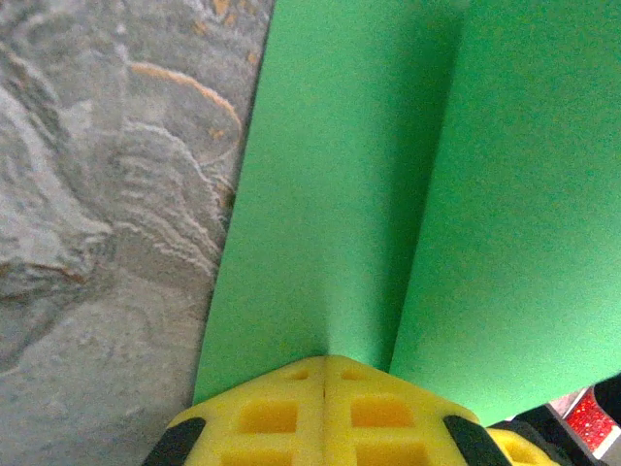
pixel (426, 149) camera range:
8 centimetres
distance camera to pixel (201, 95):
5 centimetres
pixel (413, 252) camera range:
9 centimetres
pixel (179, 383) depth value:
7 centimetres
